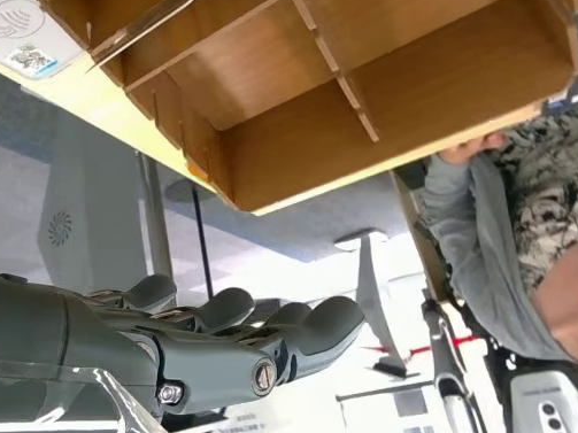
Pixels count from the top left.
what depth is point 207,115 at
Roughly is fine. Don't use digits. thirty-two centimetres
Find the distance between point 286,101 and point 81,195. Roughly is fine. Don't use digits. one hundred four centimetres
How far from the box @ 406,80 is point 545,385? Roughly is fine. Don't use digits. Write "NOT_FOUND" for anything that's not in the picture. one hundred seventy-six centimetres
